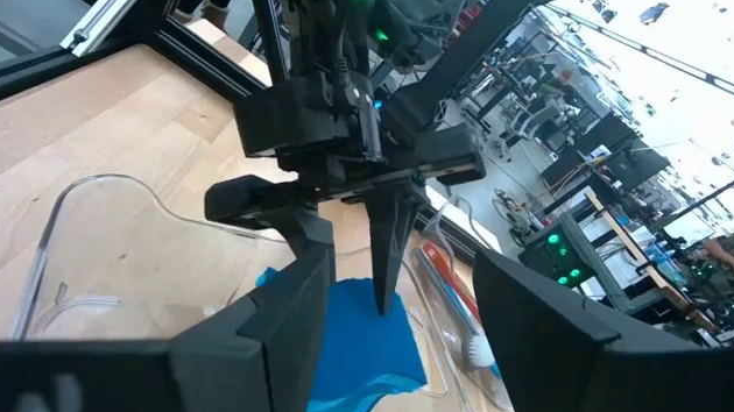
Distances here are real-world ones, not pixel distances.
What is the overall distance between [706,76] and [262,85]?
4.472 meters

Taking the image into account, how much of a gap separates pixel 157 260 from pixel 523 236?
12.368 feet

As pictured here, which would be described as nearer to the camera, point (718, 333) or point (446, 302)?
point (446, 302)

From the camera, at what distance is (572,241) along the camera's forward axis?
3148 millimetres

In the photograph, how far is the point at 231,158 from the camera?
442mm

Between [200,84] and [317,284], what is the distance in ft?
1.635

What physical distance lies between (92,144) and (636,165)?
13.352 feet

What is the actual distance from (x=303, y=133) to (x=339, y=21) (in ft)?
0.219

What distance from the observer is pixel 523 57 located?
433.0cm

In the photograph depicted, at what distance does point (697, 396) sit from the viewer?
0.140ft

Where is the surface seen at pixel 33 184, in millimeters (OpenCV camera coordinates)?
(-245, -16, 275)

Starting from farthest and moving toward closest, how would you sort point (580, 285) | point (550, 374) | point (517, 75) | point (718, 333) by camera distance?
point (517, 75) > point (580, 285) > point (718, 333) > point (550, 374)

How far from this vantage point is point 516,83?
4.380 metres

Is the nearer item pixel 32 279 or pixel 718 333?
pixel 32 279

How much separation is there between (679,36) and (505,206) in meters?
2.251

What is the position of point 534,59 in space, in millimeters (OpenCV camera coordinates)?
(1911, -1670, 4290)

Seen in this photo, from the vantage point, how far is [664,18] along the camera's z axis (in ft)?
11.871

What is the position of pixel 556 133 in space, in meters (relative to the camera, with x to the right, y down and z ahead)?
(2.121, -0.815, 4.209)

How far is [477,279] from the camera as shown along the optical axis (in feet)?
0.335

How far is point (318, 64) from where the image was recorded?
18.9 cm

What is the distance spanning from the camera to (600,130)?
3827mm

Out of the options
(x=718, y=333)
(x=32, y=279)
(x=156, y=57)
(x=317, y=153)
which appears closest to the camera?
(x=317, y=153)
